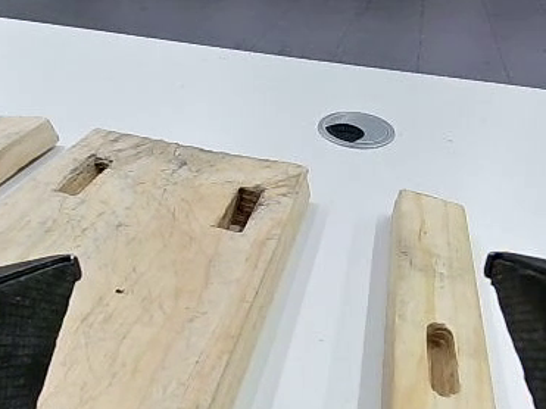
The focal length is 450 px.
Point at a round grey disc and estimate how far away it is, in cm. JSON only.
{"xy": [353, 130], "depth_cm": 34.4}
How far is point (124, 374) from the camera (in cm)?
15.1
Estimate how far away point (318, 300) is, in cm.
21.3
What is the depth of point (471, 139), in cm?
34.1
